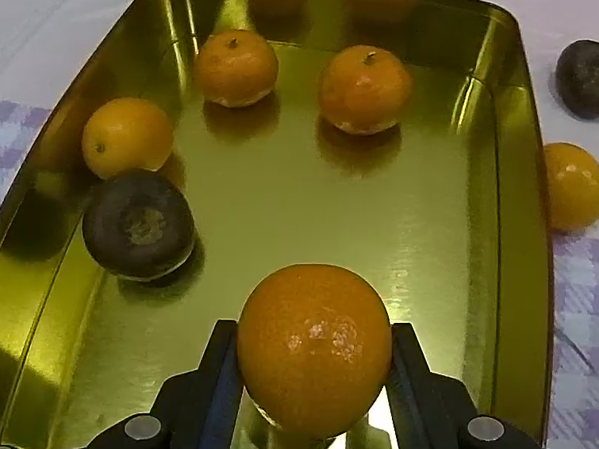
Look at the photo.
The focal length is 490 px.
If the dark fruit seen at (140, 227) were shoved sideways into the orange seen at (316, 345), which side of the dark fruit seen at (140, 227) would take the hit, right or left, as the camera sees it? right
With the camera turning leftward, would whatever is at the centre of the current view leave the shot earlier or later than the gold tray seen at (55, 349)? earlier
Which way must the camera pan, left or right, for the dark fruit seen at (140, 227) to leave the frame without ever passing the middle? right
